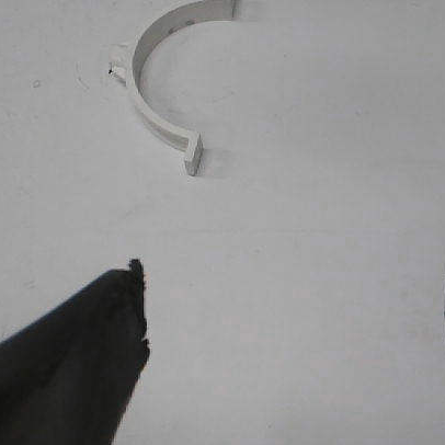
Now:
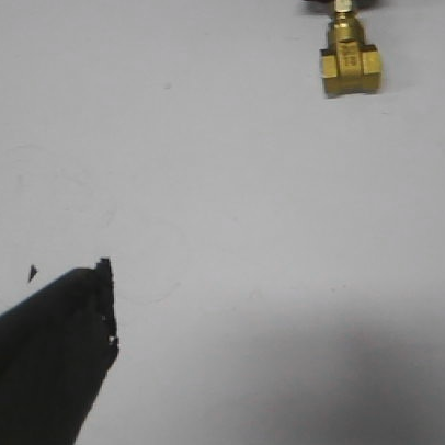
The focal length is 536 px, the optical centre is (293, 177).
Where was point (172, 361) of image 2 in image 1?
[222, 144]
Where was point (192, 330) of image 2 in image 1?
[241, 126]
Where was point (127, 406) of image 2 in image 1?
[180, 169]
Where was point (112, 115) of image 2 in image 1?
out of view
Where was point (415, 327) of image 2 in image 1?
[422, 148]
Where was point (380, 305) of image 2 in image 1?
[396, 130]
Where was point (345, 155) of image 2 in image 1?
[380, 27]
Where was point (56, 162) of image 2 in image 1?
out of view
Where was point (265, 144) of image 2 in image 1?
[317, 11]
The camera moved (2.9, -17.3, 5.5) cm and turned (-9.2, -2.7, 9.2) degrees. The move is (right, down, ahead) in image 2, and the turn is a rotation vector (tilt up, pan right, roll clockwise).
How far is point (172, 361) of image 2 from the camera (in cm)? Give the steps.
Match in image 1: (222, 144)
Lens distortion: small
With the camera's turn undone = (222, 144) rotated by (9.2, 2.7, -9.2) degrees = (235, 67)
Shift in y = 67 - 361 = -294 px
Pixels from centre = 67 - 177 = -110 px
Depth = (focal length * move down - pixels from centre * move ahead) / shift = (536 * (-17.3) - (-110) * 5.5) / (-294) = (-9272.8 - (-605)) / (-294) = -8667.8 / (-294) = 29.5 cm
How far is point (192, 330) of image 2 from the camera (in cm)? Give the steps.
Match in image 1: (241, 126)
Lens distortion: small
With the camera's turn undone = (241, 126) rotated by (9.2, 2.7, -9.2) degrees = (251, 45)
Shift in y = 45 - 330 = -285 px
Pixels from centre = 45 - 177 = -132 px
Depth = (focal length * move down - pixels from centre * move ahead) / shift = (536 * (-17.3) - (-132) * 5.5) / (-285) = (-9272.8 - (-726)) / (-285) = -8546.8 / (-285) = 30.0 cm
